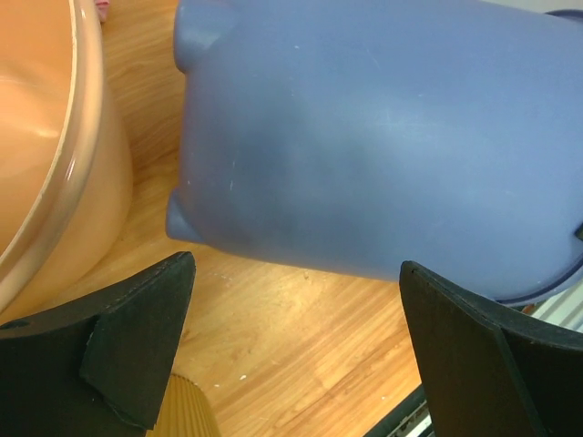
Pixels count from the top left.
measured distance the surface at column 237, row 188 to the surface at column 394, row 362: 30.9 cm
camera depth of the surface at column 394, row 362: 40.9 cm
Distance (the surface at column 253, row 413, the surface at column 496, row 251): 27.8 cm
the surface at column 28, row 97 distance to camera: 31.3 cm
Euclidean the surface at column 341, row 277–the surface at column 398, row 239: 18.3 cm
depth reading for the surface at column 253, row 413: 35.6 cm
